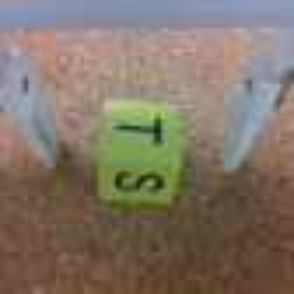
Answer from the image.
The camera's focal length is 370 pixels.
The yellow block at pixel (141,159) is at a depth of 15.0 centimeters.
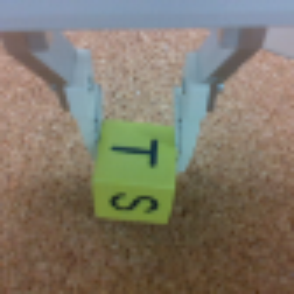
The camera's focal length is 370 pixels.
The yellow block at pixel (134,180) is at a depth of 16.4 centimeters.
